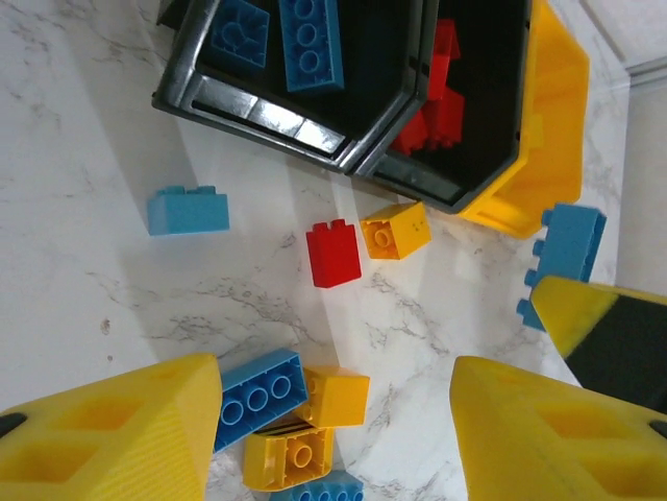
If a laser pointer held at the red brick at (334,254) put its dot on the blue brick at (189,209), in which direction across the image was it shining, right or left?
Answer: left
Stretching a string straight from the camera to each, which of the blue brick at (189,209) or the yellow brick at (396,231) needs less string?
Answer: the blue brick
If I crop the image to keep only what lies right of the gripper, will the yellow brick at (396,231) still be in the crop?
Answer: yes
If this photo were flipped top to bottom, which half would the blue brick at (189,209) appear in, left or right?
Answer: left
